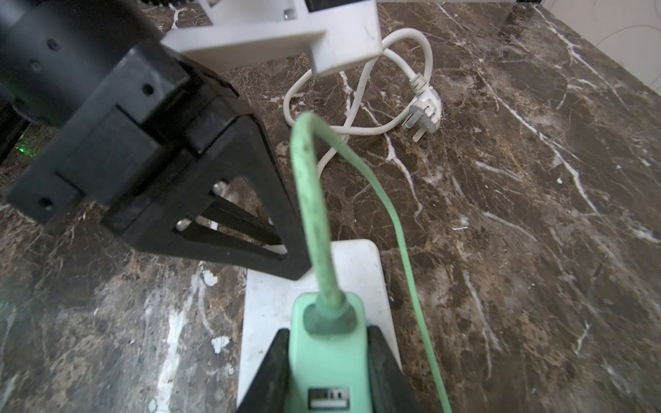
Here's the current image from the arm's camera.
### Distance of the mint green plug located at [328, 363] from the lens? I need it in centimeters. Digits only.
7.6

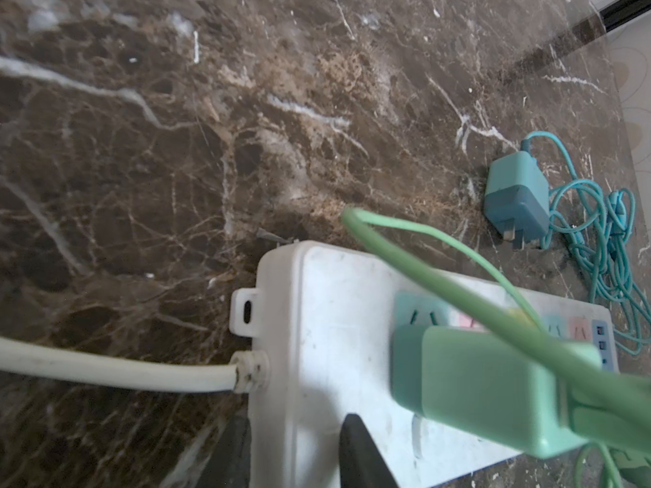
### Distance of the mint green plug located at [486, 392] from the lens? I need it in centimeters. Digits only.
8.9

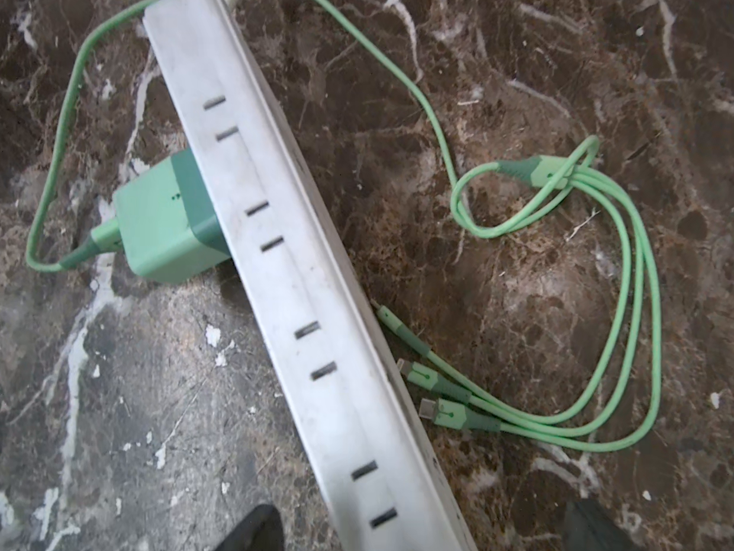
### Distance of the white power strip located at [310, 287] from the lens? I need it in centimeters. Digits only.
12.6

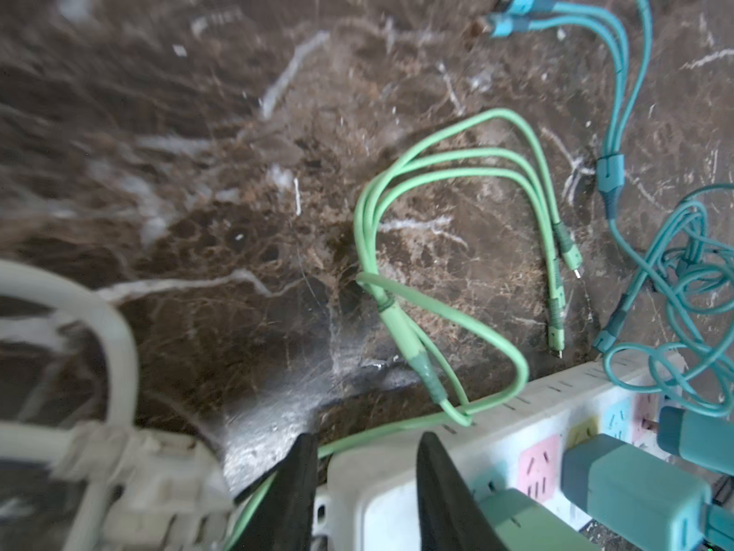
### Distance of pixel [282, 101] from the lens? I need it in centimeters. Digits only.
11.1

